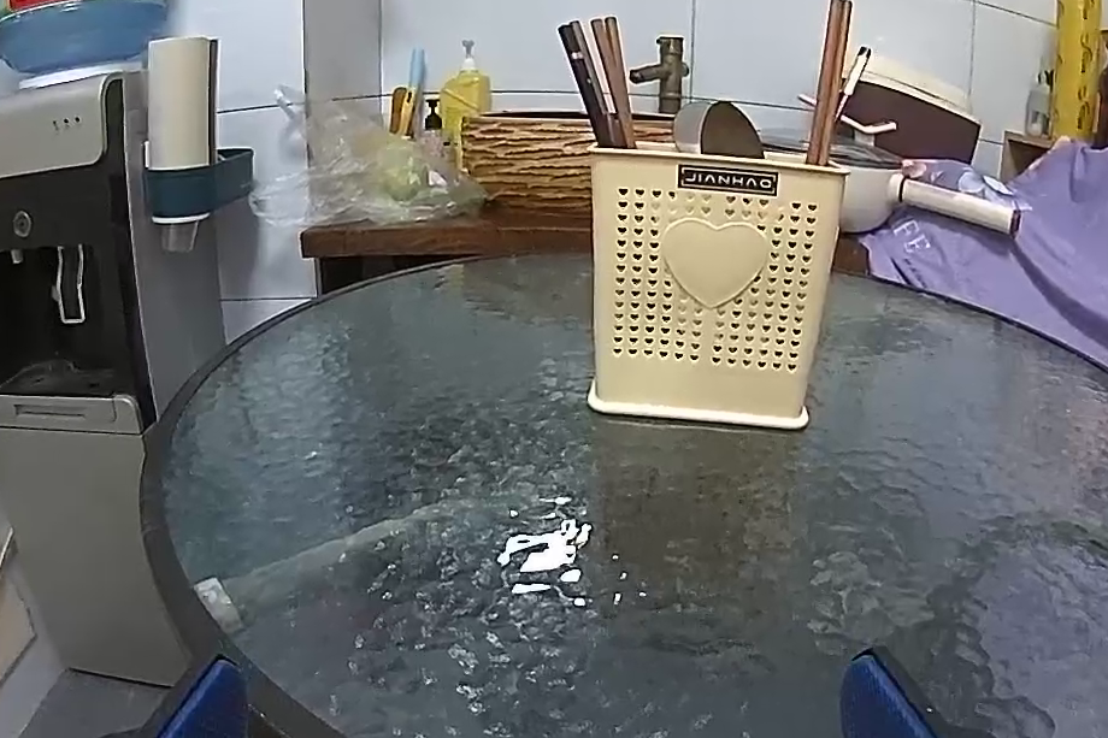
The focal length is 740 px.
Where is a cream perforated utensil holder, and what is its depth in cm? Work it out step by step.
Position in the image: (711, 253)
Endpoints: (595, 275), (825, 294)
Span in the image = sqrt((825 - 595)**2 + (294 - 275)**2) = 231 px
True span ~ 12.9 cm
Depth = focal length * true span / span in the image = 740 * 12.9 / 231 = 41.3 cm
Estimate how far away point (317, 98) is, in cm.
97.5
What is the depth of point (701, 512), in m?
0.347
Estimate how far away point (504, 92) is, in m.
1.292
